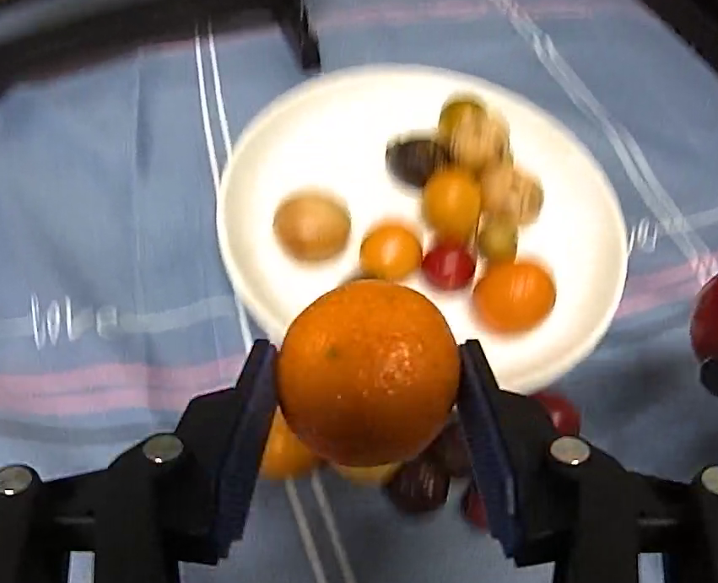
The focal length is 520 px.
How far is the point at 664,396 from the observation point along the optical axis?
0.275 metres

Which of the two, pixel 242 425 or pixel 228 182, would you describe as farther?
pixel 228 182

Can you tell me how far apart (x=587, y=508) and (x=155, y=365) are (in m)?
0.250

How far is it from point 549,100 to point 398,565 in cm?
36.4

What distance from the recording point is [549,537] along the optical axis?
0.068 meters

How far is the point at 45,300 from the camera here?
11.06 inches

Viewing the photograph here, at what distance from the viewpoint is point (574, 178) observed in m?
0.336

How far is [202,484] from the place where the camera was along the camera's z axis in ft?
0.247

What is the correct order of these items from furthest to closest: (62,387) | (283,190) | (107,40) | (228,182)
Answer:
(107,40), (283,190), (228,182), (62,387)

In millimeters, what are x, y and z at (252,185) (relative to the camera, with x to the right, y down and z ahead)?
(-66, -65, 313)

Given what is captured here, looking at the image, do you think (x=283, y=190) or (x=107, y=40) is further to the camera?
(x=107, y=40)

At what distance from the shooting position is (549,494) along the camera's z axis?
75mm

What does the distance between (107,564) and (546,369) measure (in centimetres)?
23.7

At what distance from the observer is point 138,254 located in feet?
1.007

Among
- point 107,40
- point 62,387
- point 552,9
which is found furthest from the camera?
point 552,9

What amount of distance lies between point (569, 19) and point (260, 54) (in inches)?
12.67

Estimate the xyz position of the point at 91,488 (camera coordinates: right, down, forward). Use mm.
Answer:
(-44, 35, 75)

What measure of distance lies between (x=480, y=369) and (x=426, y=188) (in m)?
0.214

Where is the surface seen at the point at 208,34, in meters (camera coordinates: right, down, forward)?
(-0.146, -0.242, 0.436)

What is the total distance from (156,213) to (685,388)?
361 mm

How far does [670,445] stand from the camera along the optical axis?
25.9 centimetres

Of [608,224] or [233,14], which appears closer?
[608,224]

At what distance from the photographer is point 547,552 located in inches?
2.72
